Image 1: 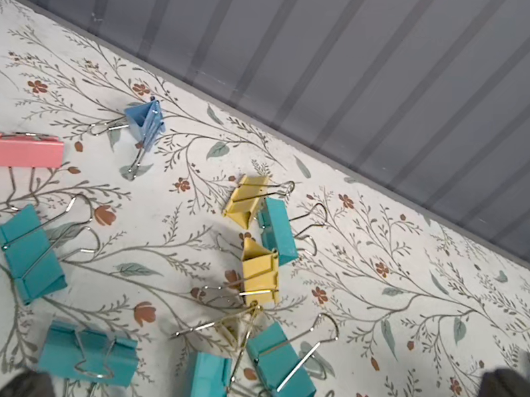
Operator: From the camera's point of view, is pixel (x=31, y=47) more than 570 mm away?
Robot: No
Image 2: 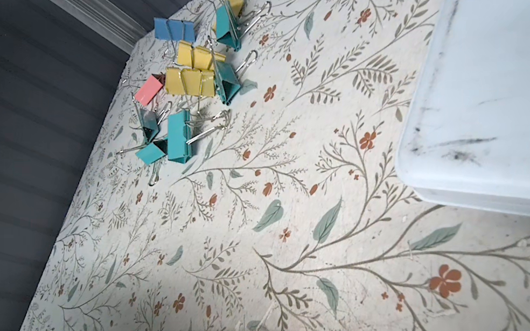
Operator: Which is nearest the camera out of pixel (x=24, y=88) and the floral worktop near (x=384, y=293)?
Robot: Checking pixel (x=24, y=88) against the floral worktop near (x=384, y=293), the one with less depth is the floral worktop near (x=384, y=293).
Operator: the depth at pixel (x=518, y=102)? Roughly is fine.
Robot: The camera sees pixel (x=518, y=102) at a depth of 144 mm.
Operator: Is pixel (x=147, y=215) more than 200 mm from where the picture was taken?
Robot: Yes
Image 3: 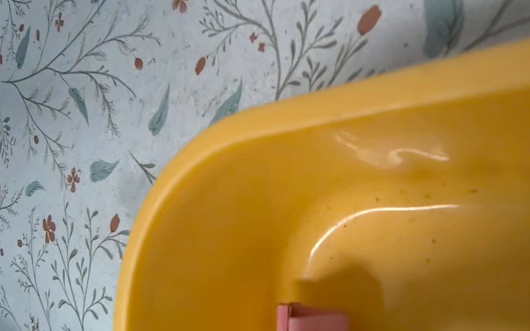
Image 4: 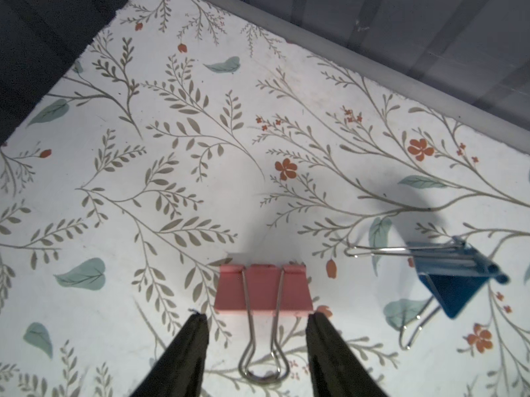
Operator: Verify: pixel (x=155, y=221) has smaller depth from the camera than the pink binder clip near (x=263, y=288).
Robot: No
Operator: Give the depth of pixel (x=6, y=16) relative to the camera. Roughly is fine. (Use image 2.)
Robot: Pixel (x=6, y=16) appears at a camera distance of 736 mm.
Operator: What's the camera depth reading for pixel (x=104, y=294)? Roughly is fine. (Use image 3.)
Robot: Measured from the camera, pixel (x=104, y=294) is 224 mm away.
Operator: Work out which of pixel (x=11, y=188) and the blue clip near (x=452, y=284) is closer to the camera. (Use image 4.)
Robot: Checking pixel (x=11, y=188) against the blue clip near (x=452, y=284), the one with less depth is the blue clip near (x=452, y=284).
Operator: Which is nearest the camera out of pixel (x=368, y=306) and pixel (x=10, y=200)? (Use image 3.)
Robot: Comparing pixel (x=368, y=306) and pixel (x=10, y=200), the smaller distance from the camera belongs to pixel (x=368, y=306).
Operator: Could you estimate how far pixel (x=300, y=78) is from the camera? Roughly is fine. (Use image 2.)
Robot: The z-distance from the camera to pixel (x=300, y=78) is 333 mm.
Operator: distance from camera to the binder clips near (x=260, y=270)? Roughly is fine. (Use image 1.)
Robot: From where the picture was taken, the binder clips near (x=260, y=270) is about 323 mm away.
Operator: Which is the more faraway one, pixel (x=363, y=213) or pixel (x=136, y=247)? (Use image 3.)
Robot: Of pixel (x=363, y=213) and pixel (x=136, y=247), the one with the larger depth is pixel (x=363, y=213).
